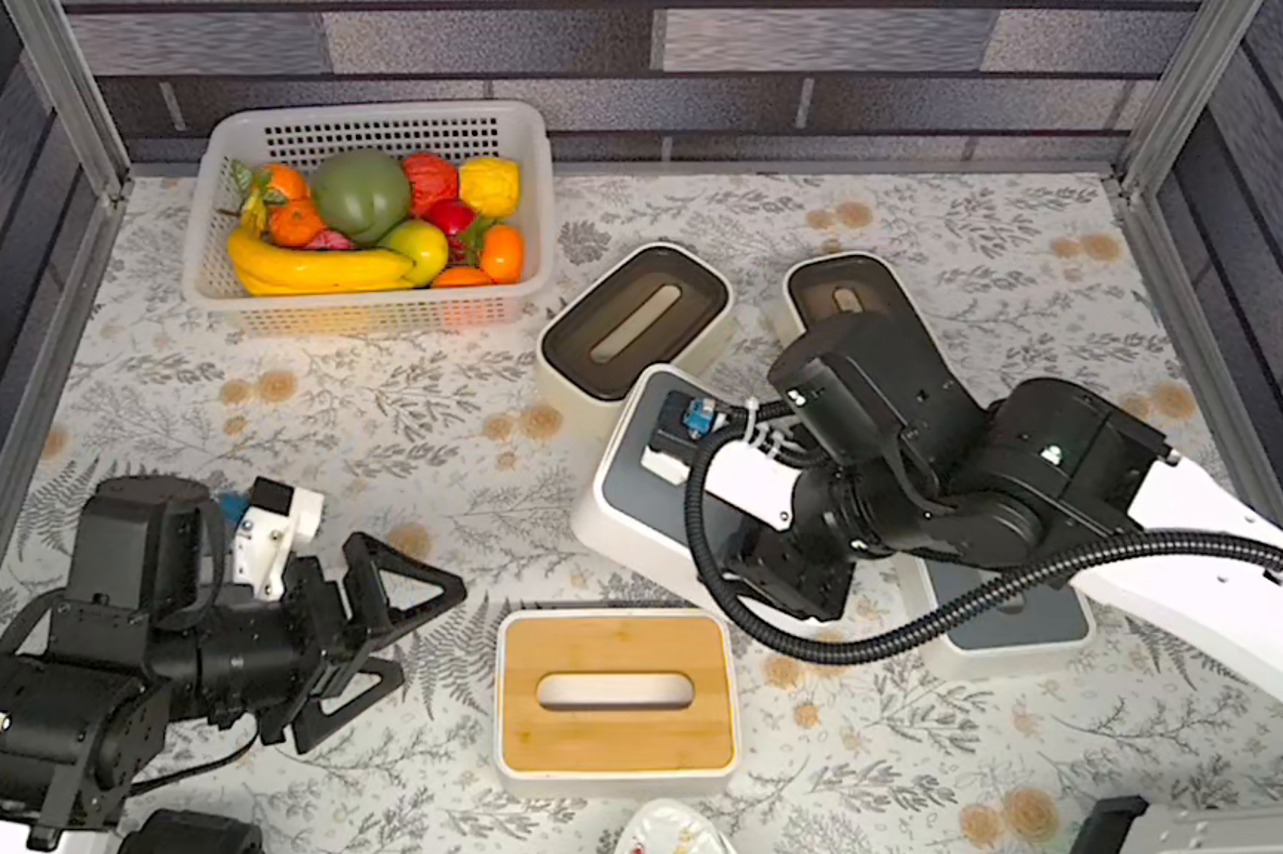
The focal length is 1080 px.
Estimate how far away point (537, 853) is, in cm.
79.2
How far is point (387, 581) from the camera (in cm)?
92.6
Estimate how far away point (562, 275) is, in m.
1.143
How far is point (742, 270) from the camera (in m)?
1.148
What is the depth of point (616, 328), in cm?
102.1
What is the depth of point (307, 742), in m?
0.640
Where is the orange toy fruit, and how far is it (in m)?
(502, 251), 1.085 m
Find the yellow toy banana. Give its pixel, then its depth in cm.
(263, 270), 102.0 cm
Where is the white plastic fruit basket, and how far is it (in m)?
(310, 215), 1.100 m
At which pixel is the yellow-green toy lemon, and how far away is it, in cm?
(420, 239), 106.1 cm
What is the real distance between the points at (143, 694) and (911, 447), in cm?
38.1
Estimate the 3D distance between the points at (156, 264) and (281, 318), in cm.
21.2
